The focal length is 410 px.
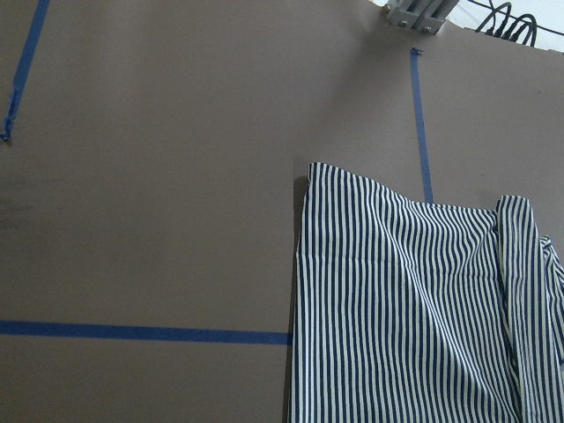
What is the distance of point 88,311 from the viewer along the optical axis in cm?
31.6

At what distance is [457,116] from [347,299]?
0.882 ft

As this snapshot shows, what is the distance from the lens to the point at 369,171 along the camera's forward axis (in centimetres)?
42.8

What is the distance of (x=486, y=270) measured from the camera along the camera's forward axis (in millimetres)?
423

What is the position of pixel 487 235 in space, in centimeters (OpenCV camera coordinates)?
(21.8, 2.3, 43.6)

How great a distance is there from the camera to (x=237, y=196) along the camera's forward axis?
0.380 metres

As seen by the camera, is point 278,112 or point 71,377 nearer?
point 71,377

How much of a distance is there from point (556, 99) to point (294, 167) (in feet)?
1.295

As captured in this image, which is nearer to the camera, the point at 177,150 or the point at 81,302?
the point at 81,302

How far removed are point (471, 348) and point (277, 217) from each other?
0.719 ft

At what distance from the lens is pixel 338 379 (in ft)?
1.128

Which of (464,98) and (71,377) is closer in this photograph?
(71,377)

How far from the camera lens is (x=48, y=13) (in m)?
0.394

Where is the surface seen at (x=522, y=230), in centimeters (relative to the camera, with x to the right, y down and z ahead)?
(25.6, 1.8, 43.7)

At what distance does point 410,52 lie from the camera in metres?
0.501

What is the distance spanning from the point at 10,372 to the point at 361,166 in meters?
0.348

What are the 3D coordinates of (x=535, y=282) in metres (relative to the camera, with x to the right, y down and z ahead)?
(0.257, 0.070, 0.415)

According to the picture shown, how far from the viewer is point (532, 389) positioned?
0.376 meters

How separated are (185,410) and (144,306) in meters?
0.085

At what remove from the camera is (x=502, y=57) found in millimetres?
544

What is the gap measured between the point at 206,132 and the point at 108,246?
139mm

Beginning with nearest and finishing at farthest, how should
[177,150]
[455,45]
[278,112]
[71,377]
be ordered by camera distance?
[71,377], [177,150], [278,112], [455,45]

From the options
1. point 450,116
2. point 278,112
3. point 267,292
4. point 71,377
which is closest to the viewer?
point 71,377
